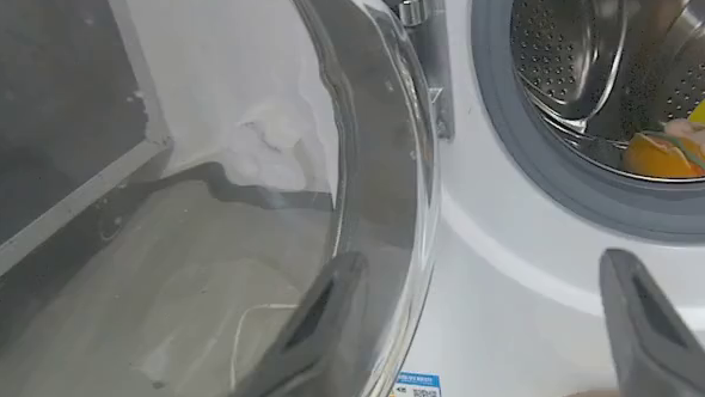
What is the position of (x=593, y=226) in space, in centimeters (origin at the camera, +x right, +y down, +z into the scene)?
(20.2, 2.4, 46.9)

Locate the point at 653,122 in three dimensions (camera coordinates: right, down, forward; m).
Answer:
(0.416, -0.109, 0.760)

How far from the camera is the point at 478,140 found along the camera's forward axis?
47.0 centimetres

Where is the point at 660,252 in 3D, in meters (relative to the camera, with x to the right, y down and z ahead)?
(0.258, 0.046, 0.454)

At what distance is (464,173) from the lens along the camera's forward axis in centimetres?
48.9

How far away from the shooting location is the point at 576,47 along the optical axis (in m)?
0.752

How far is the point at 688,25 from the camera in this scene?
68.3 cm

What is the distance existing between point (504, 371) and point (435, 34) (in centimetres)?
33.3

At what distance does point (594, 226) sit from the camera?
0.469 metres

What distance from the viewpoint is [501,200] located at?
490mm

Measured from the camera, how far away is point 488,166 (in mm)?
478

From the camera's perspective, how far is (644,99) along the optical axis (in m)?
0.754

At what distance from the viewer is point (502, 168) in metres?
0.475
